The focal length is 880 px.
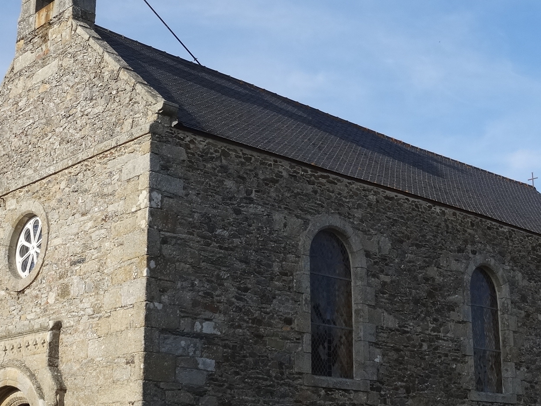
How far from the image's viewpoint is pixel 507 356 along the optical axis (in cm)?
1558

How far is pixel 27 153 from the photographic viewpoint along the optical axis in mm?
14005

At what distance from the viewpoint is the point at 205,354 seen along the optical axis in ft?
36.5

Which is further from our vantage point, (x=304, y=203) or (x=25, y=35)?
(x=25, y=35)

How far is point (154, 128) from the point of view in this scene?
11397 mm

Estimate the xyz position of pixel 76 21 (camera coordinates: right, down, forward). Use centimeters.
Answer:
(-313, -293, 1426)

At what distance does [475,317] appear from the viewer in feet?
50.6

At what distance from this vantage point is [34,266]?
1303cm

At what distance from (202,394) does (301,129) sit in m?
5.95

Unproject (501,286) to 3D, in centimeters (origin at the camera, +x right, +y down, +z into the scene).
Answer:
(418, 151, 1585)

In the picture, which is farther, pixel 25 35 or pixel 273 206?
pixel 25 35

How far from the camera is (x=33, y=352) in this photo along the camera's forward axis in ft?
40.2

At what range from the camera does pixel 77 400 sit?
1139 centimetres

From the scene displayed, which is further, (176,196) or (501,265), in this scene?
(501,265)

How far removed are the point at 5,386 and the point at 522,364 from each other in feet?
29.2

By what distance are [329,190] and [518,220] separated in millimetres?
5718

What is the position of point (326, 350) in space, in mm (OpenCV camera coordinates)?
(818, 2163, 12856)

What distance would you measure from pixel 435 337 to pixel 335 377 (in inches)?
92.5

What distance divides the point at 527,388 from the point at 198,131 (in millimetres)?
8073

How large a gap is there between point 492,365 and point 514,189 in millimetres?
7331

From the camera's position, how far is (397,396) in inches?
526
